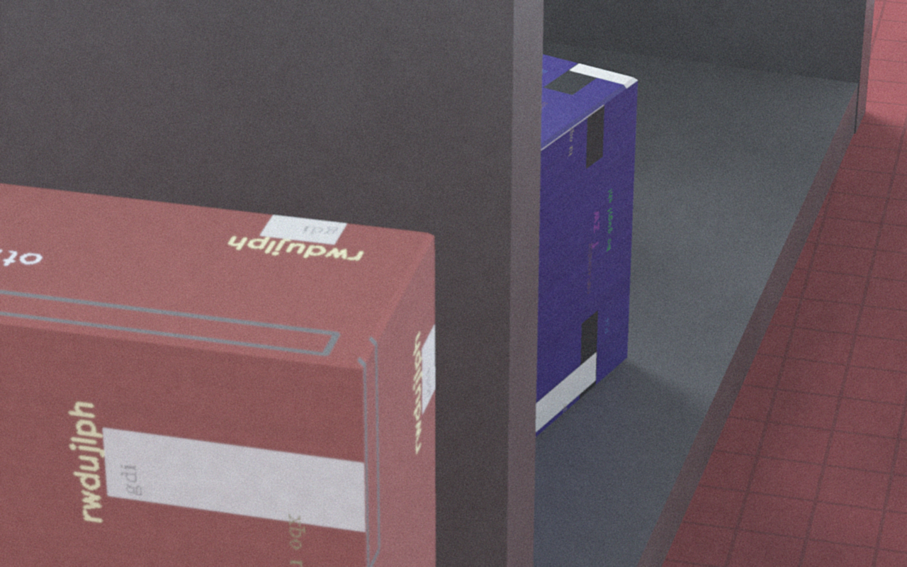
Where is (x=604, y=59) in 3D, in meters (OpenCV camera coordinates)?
(0.046, -0.068, 0.810)

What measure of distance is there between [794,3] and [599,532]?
0.836 feet

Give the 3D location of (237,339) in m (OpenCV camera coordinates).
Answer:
(-0.027, 0.007, 0.329)

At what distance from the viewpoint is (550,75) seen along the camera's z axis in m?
0.617

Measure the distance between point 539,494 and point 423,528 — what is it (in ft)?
0.763

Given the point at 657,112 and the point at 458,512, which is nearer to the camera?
the point at 458,512

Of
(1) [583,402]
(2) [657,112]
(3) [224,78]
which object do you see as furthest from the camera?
(2) [657,112]

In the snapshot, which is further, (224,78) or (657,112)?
(657,112)

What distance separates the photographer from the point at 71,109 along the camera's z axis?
17.48 inches

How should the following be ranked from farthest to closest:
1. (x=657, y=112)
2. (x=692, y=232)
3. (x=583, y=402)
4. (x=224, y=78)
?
(x=657, y=112), (x=692, y=232), (x=583, y=402), (x=224, y=78)

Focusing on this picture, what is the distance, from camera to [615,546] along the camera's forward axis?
1.911 ft

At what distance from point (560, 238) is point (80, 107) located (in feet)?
0.602

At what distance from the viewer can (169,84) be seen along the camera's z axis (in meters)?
0.436

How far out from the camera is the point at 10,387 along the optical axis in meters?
0.339

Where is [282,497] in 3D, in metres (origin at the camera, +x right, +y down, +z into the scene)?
(-0.022, 0.027, 0.336)

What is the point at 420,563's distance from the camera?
0.370 meters

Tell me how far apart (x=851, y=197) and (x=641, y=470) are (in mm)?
185

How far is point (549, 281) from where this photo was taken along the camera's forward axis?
23.81 inches

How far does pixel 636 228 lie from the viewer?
714mm

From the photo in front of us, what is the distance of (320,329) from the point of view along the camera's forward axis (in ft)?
1.087

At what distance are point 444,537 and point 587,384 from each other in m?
0.180

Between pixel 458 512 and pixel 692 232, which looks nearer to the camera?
pixel 458 512

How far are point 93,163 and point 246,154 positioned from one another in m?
0.029
